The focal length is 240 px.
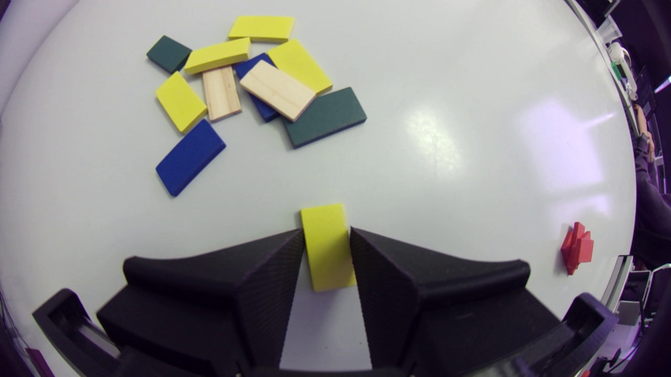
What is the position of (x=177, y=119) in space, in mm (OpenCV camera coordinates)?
(-86, -30, 117)

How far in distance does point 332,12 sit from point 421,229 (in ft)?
0.510

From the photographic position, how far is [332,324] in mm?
107

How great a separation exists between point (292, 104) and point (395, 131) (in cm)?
5.9

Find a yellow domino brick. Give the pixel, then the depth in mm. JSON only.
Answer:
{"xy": [325, 262], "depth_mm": 117}

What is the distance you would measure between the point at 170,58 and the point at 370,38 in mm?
139

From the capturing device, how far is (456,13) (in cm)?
15.7

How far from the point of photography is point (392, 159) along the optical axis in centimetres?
12.6

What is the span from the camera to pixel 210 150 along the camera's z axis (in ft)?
0.380

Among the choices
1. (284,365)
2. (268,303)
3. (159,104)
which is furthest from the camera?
(159,104)

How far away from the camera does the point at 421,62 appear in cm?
14.0

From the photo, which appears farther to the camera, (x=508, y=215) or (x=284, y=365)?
(x=508, y=215)

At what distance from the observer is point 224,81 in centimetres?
12.4

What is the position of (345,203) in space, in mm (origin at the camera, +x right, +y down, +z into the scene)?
(10, 16, 120)

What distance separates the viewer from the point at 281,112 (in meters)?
0.118

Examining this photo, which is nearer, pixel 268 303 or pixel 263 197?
pixel 268 303

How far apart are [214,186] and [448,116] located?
5.69 inches

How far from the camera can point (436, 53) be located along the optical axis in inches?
5.64
